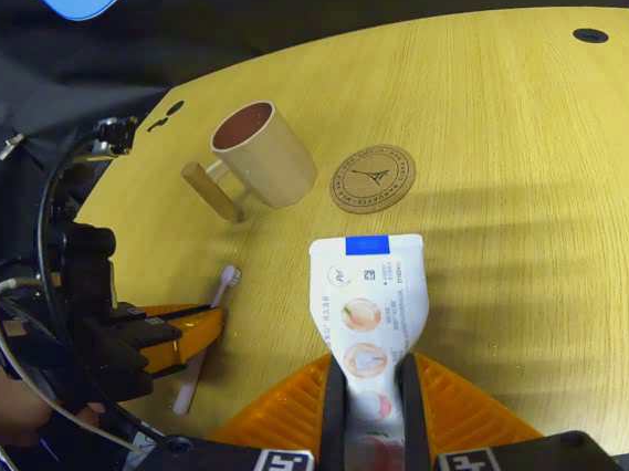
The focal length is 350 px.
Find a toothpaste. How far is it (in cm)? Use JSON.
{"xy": [369, 306], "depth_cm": 13.4}
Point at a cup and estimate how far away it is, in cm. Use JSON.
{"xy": [263, 152], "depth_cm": 33.9}
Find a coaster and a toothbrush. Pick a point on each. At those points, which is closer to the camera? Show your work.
Coaster: at (373, 179), depth ≈ 36.5 cm
Toothbrush: at (191, 381), depth ≈ 28.1 cm
Comparison: 28.1 < 36.5
Answer: toothbrush
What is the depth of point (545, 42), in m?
0.418
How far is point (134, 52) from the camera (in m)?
0.695
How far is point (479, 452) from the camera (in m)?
0.064
